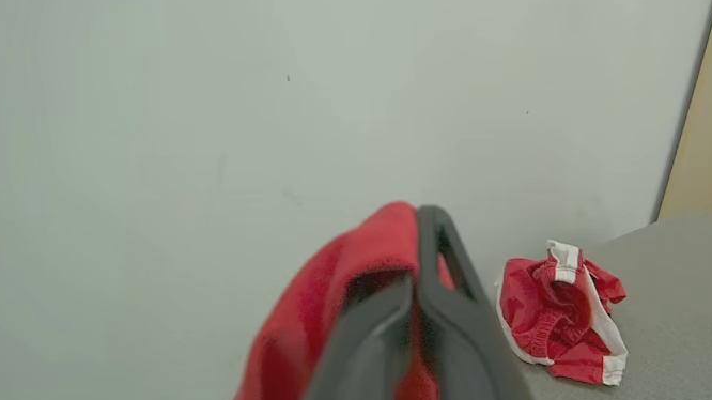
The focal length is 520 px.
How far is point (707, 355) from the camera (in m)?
0.585
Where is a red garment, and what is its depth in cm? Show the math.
Location: (558, 290)
Edge pixels: (551, 372), (579, 250)
Size in the image = √((579 − 551)² + (372 − 250)²) = 125 px
True size ≈ 13.4 cm
Depth = focal length × true size / size in the image = 520 × 13.4 / 125 = 55.7 cm
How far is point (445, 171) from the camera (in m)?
0.930
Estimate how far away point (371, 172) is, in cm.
81.0
